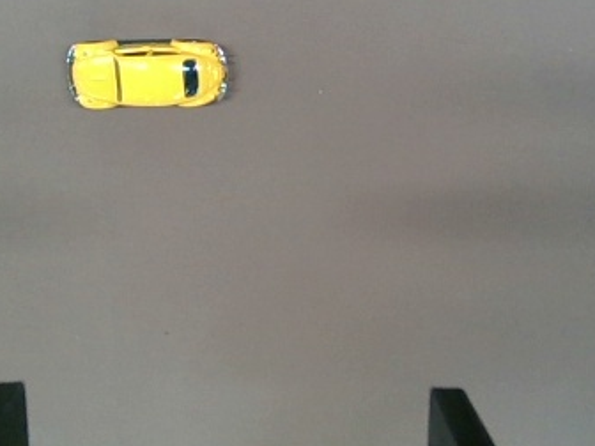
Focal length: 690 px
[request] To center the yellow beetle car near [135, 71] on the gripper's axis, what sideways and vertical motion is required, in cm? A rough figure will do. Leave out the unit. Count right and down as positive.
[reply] (-8, -8)
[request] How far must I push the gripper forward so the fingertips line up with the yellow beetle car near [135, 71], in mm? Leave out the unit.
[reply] 308
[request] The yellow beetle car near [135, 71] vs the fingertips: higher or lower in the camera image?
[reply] higher
